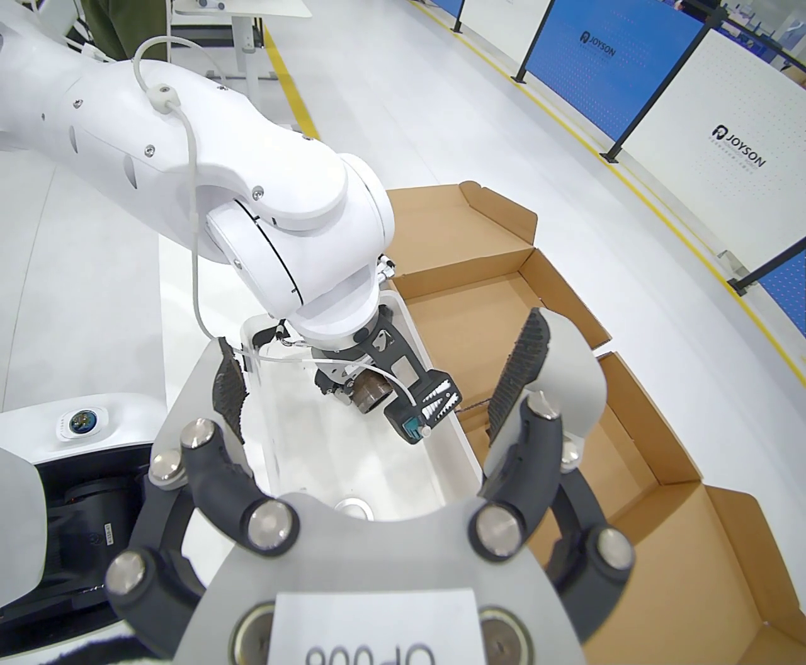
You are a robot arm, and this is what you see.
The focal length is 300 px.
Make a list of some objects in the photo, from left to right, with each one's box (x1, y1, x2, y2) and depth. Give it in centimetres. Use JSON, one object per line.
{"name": "white plastic bin", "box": [242, 290, 481, 521], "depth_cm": 37.7}
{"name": "white barrier panel", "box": [460, 0, 548, 65], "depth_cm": 301.6}
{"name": "blue barrier panel", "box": [526, 0, 702, 140], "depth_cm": 233.2}

